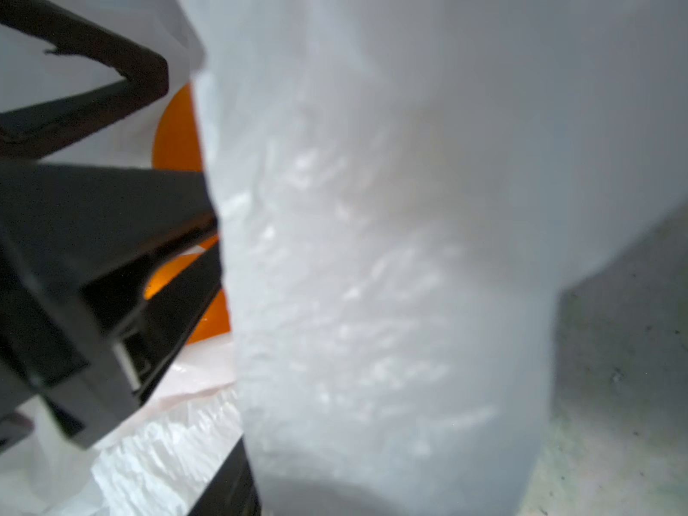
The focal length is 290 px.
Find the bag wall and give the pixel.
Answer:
[376, 268]

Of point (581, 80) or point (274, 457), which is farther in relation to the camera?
point (581, 80)

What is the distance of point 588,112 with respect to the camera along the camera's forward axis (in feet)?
0.43

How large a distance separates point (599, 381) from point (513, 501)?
6.4 centimetres

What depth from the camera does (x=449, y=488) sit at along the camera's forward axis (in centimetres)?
8.0

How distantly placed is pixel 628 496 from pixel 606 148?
0.14 meters

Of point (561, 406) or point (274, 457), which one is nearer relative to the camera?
point (274, 457)

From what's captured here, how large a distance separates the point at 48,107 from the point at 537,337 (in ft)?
0.68

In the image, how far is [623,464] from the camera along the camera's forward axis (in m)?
0.13

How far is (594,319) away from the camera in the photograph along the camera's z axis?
0.13 meters

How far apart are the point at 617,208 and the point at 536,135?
0.141ft

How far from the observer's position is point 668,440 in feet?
0.41

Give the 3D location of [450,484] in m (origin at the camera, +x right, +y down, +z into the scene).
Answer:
(0.028, 0.056, 0.076)

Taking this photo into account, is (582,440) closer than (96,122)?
No

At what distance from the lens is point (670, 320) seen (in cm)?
12.5

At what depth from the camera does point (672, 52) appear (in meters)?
0.12

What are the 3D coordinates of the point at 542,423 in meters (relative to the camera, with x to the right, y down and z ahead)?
(0.089, 0.070, 0.134)

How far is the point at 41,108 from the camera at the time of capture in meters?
0.09
